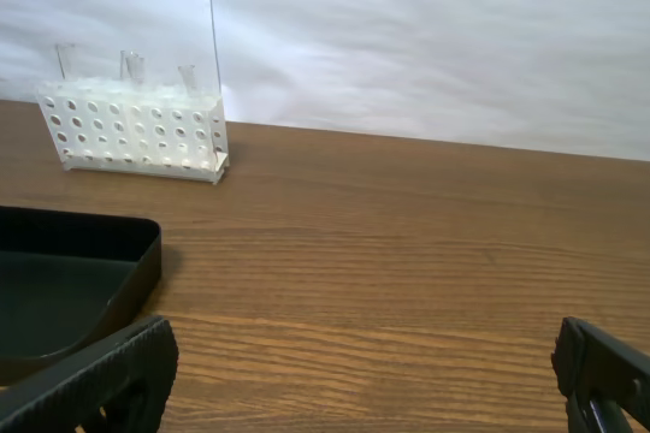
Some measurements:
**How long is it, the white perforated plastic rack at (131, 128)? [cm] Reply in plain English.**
Probably 19 cm.

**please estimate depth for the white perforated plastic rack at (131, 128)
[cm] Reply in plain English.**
Maybe 42 cm.

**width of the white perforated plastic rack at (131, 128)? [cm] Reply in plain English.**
I'd say 10 cm.

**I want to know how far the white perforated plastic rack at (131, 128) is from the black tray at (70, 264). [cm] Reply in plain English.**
Best guess: 17 cm.

